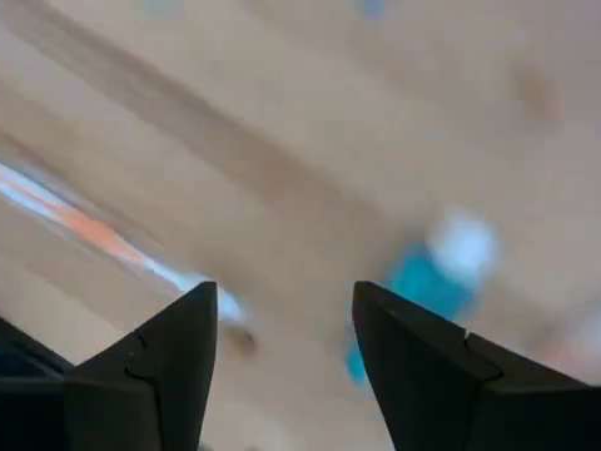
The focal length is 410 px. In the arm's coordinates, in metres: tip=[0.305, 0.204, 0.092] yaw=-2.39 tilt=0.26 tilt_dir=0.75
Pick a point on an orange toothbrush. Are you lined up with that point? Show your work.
Orange toothbrush: at (58, 206)
Spot straight below the gripper: (319, 200)
Gap right in the picture ≈ -0.141 m
Gap up in the picture ≈ -0.012 m
Picture right, in the arm's axes = (cos(yaw), sin(yaw)) = (cos(-2.39), sin(-2.39)) = (-0.731, -0.683)
Picture up, in the arm's axes = (-sin(yaw), cos(yaw)) = (0.683, -0.731)
Move = gap right · picture right + gap up · picture up = -0.141 · (-0.731, -0.683) + (-0.012) · (0.683, -0.731) = (0.095, 0.105) m
New position = tip + move = (0.305, 0.204) + (0.095, 0.105) = (0.400, 0.309) m
Distance to move = √(0.095² + 0.105²) = 0.142 m
Lined up (within 0.02 m)? 0.142 ≥ 0.02, so no
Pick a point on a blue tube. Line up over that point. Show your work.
Blue tube: at (432, 282)
Spot straight below the gripper: (319, 200)
Gap right in the picture ≈ 0.056 m
Gap up in the picture ≈ -0.036 m
Picture right, in the arm's axes = (cos(yaw), sin(yaw)) = (cos(-2.39), sin(-2.39)) = (-0.731, -0.683)
Picture up, in the arm's axes = (-sin(yaw), cos(yaw)) = (0.683, -0.731)
Move = gap right · picture right + gap up · picture up = 0.056 · (-0.731, -0.683) + (-0.036) · (0.683, -0.731) = (-0.066, -0.012) m
New position = tip + move = (0.305, 0.204) + (-0.066, -0.012) = (0.239, 0.192) m
Distance to move = √((-0.066)² + (-0.012)²) = 0.067 m
Already lined up (within 0.02 m)? 0.067 ≥ 0.02, so no
